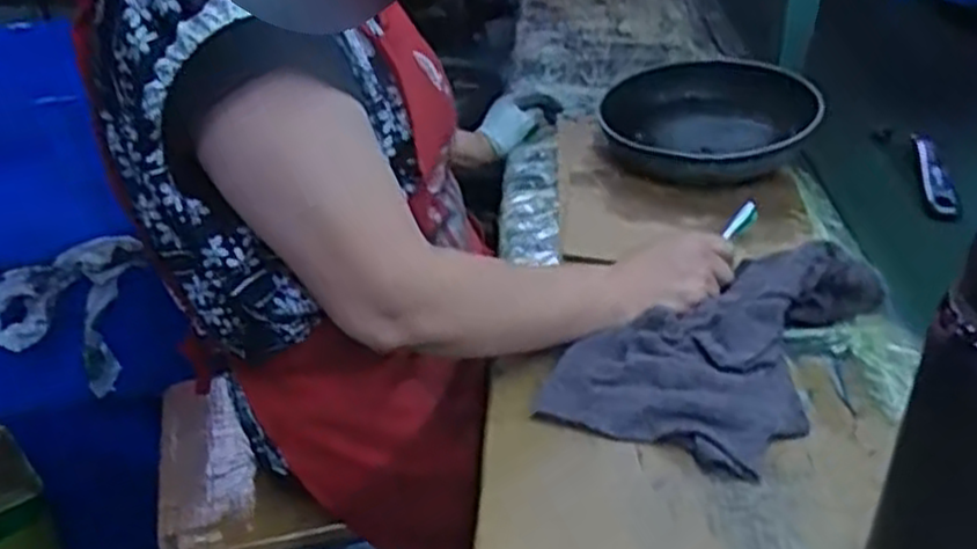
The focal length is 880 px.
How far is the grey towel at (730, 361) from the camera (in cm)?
70.2
